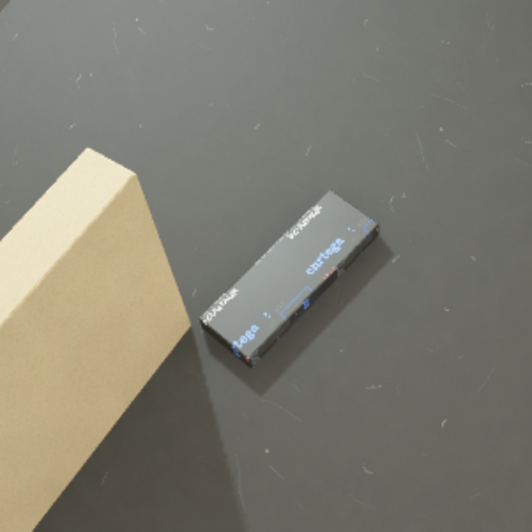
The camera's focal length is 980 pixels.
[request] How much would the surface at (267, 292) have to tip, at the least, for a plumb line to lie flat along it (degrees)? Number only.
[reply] 90
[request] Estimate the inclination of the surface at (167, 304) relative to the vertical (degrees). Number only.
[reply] 0
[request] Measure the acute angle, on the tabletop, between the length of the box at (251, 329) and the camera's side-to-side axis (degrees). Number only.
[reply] 47
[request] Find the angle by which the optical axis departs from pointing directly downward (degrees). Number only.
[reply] 30
